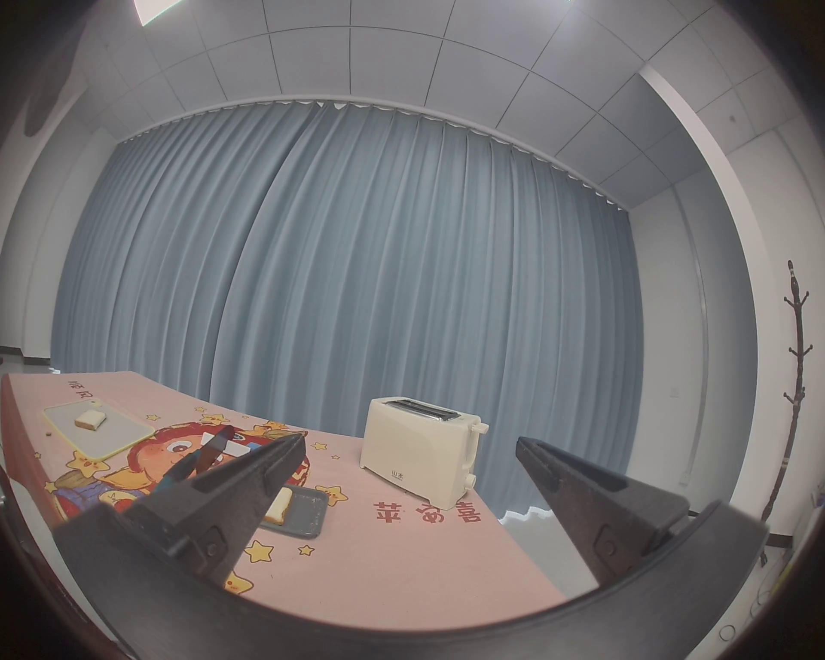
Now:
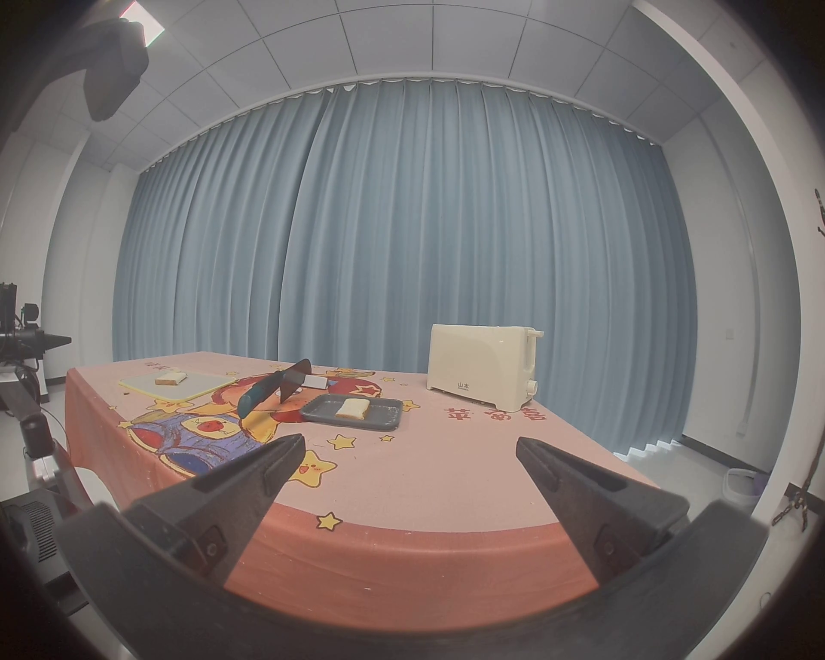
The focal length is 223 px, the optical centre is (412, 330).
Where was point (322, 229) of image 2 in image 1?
[277, 251]
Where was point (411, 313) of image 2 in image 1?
[357, 356]
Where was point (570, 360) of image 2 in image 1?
[515, 415]
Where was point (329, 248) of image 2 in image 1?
[281, 273]
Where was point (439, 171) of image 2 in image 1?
[409, 211]
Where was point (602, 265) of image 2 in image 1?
[555, 325]
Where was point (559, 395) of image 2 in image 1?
[501, 449]
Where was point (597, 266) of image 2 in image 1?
[550, 325]
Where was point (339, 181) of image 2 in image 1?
[305, 203]
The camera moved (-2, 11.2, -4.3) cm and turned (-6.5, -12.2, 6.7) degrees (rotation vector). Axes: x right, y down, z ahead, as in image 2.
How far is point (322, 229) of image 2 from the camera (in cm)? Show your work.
In image 1: (277, 251)
Lens distortion: too large to triangulate
Depth ≈ 118.3 cm
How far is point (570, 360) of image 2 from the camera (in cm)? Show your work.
In image 1: (515, 415)
Lens distortion: too large to triangulate
Depth ≈ 114.1 cm
